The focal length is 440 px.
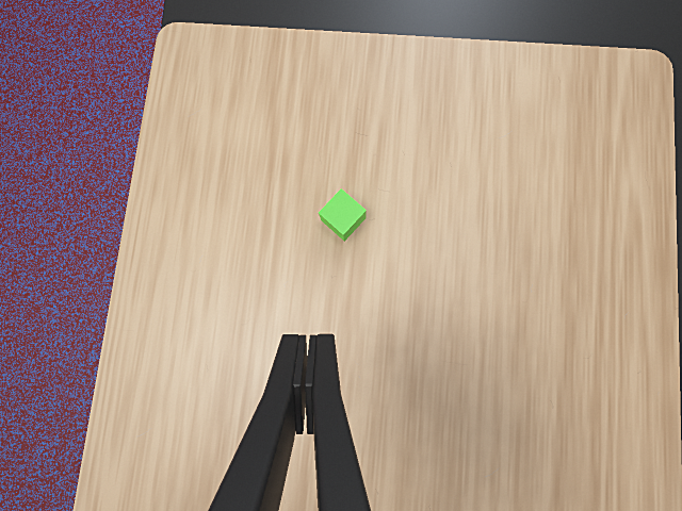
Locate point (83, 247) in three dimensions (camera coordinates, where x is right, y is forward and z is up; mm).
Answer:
(-635, 1076, 20)

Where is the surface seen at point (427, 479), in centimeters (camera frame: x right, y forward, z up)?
(6.0, 30.2, -15.5)

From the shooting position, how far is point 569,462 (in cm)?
30.0

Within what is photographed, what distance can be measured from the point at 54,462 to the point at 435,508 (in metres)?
1.048

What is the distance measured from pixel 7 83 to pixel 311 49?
3.964ft

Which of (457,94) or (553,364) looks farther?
(457,94)

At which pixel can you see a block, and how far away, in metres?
[342, 214], 0.309 metres

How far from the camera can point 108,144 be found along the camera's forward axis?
1116mm

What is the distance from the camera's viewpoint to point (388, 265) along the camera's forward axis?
1.071 ft

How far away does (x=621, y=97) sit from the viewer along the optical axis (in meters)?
0.339

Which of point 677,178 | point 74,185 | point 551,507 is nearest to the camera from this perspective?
point 551,507

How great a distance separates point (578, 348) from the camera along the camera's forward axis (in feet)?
1.020

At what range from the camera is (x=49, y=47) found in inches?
45.97

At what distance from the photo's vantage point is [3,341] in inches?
41.24

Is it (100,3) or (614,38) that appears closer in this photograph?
(614,38)

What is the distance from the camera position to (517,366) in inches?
12.24

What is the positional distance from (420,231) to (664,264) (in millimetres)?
178

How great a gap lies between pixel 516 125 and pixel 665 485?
0.274 m
